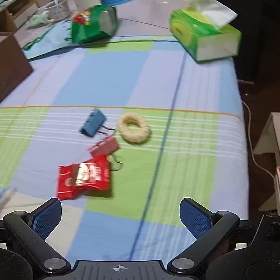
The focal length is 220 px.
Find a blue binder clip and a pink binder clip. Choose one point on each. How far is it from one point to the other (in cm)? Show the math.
Blue binder clip: at (93, 123), depth ≈ 33.3 cm
Pink binder clip: at (105, 148), depth ≈ 30.3 cm
Gap across the image ≈ 4.3 cm
Depth gap = 33.3 - 30.3 = 3.0 cm
Distance = √(gap across the image² + depth gap²) = √(4.3² + 3.0²) = 5.2 cm
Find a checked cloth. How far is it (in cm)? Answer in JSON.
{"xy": [90, 83], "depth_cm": 40.8}
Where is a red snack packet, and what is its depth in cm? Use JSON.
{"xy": [84, 181], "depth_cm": 27.3}
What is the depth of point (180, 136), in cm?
30.0
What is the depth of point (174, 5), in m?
0.548
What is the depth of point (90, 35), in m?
0.452
